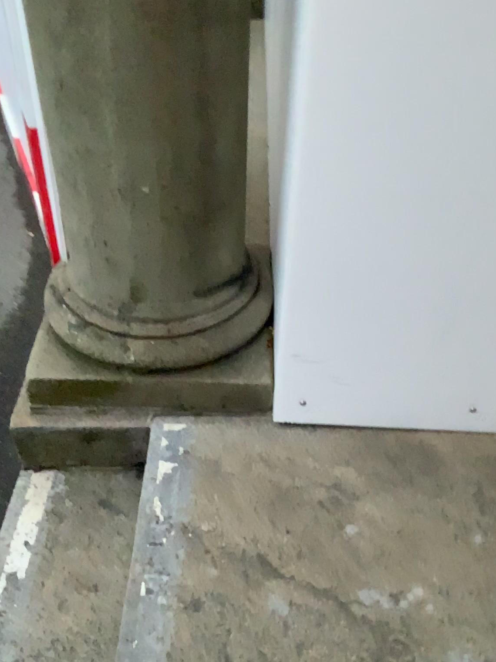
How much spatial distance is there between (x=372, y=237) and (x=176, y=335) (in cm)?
52

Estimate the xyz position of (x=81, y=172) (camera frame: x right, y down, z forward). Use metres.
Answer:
(-0.33, -0.31, 1.36)

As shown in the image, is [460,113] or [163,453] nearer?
[460,113]

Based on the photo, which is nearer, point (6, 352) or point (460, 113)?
point (460, 113)

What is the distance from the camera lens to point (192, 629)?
1.24 metres

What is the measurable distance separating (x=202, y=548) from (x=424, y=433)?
1.92 ft

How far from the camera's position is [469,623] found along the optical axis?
4.12ft

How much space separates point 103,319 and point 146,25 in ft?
2.11

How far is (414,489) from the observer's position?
1.48m

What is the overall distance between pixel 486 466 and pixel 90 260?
98cm

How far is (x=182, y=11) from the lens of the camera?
1158 millimetres

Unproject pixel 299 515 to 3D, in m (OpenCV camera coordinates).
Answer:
(0.11, 0.38, 1.43)

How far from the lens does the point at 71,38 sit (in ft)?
3.87

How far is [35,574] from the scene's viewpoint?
4.88 feet

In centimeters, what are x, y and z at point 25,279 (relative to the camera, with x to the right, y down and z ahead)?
(-76, -17, 239)

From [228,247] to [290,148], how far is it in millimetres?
435

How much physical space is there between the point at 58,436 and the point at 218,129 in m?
0.82

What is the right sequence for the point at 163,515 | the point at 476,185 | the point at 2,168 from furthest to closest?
the point at 2,168 → the point at 163,515 → the point at 476,185

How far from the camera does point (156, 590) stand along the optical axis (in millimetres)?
1299

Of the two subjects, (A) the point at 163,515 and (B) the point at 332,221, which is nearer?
(B) the point at 332,221

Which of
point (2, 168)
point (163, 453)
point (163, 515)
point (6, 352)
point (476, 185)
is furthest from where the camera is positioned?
point (2, 168)

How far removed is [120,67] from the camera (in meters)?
1.19

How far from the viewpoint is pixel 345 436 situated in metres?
1.59
